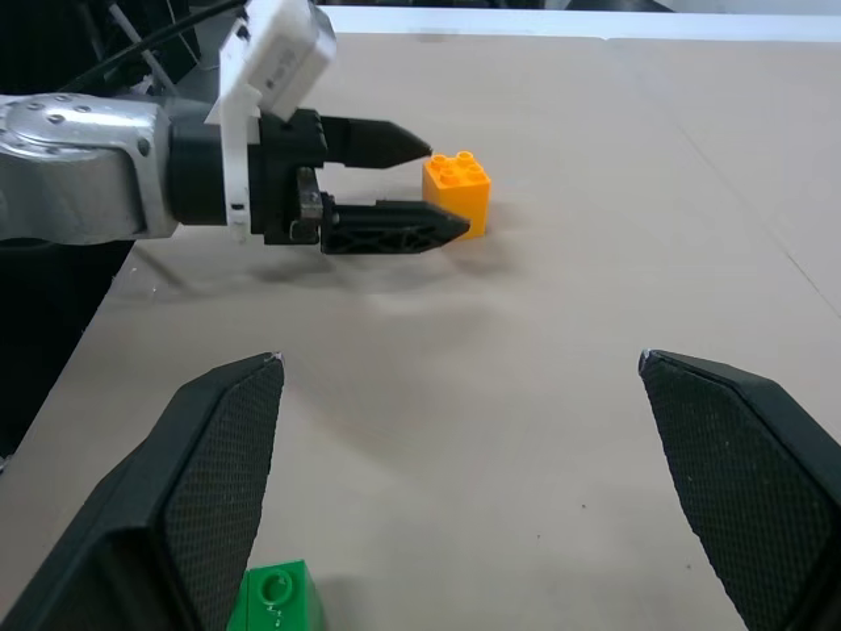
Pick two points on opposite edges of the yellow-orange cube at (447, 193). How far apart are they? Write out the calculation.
True size ≈ 3.7 cm
Endpoints: (423, 192), (490, 197)
Size in pixels = √((490 − 423)² + (197 − 192)²) = 67 px
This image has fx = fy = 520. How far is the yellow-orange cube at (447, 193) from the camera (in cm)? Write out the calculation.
Depth = focal length × true size ÷ size in pixels = 520 × 3.7 ÷ 67 = 28.7 cm
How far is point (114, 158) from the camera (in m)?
0.20
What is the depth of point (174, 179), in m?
0.22
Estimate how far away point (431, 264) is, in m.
0.28
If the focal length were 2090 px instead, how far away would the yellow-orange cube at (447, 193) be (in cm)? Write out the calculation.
Depth = focal length × true size ÷ size in pixels = 2090 × 3.7 ÷ 67 = 115.4 cm
